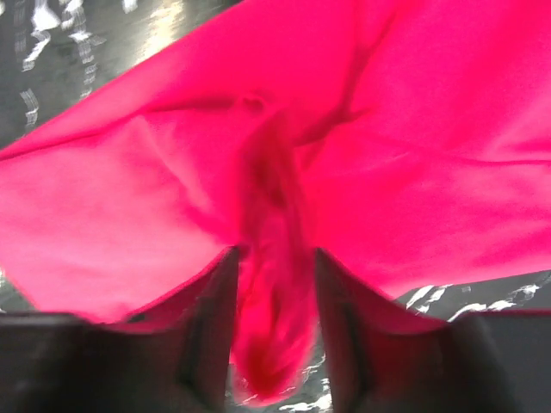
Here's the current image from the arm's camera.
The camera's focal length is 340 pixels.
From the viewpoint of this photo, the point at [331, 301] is 9.4 cm away.
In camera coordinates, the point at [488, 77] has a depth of 13.4 cm.
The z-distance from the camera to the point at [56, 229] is 16.9 cm.
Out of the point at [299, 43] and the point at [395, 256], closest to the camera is the point at [299, 43].
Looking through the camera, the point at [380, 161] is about 15.6 cm away.
